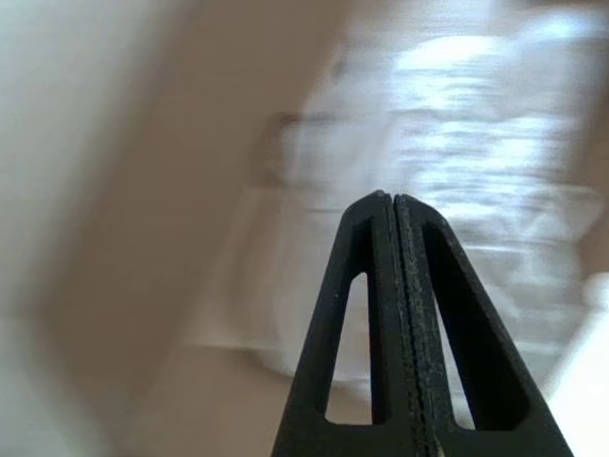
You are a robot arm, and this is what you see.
> distance from the surface at <21, 296> to the surface at <86, 199>? (in centimetres) Tell me briefly.
Taking depth into account, the surface at <21, 296> and the surface at <86, 199> are 5.6 cm apart.
> What's the camera's distance to the surface at <30, 403>? (in centimetres) Tell me briefly.
Relative to the camera, the surface at <30, 403> sits at a depth of 36.5 cm.
> Quick one: depth of the surface at <21, 296>? (in centimetres) Tell me briefly.
Measured from the camera, the surface at <21, 296> is 32.9 cm away.
